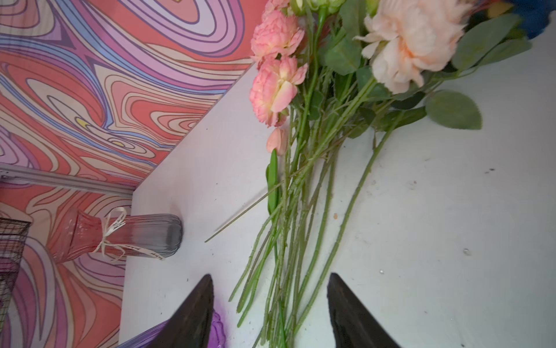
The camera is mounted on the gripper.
Q: Measure how far the leaf at pixel [452, 110] is from the gripper's fingertips.
Options: 25.7 cm | 39.8 cm
A: 25.7 cm
Q: Please give the horizontal and the vertical move that line up the jaws with the stem at pixel [392, 127].
Options: right: 14.7 cm and down: 3.2 cm | left: 14.7 cm and up: 3.2 cm | left: 14.7 cm and down: 3.2 cm | right: 14.7 cm and up: 3.2 cm
A: right: 14.7 cm and up: 3.2 cm
Q: How far does the TCP still need to travel forward to reach the level of the stem at pixel [392, 127]?
Options: 5.9 cm | 3.6 cm | 9.6 cm | 15.7 cm
A: 15.7 cm
